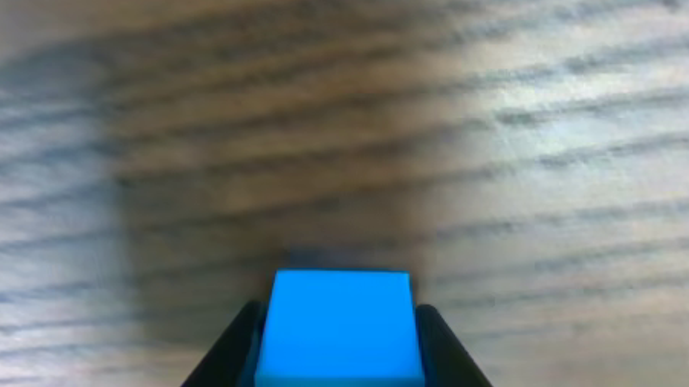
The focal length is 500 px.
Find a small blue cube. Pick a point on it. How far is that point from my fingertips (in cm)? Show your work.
Where the fingertips would meet: pixel (338, 332), depth ≈ 9.9 cm
Small blue cube: pixel (341, 372), depth ≈ 7.3 cm
Forward = object depth − fingertip depth = 7.3 − 9.9 = -2.6 cm
Right of the fingertips ≈ 0.0 cm
Down from the fingertips ≈ -0.2 cm
Total distance = √(forward² + right² + down²) = √((-2.6)² + 0.0² + (-0.2)²) = 2.6 cm
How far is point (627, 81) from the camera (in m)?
0.08
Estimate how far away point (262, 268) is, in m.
0.10
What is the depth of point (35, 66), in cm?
8.0
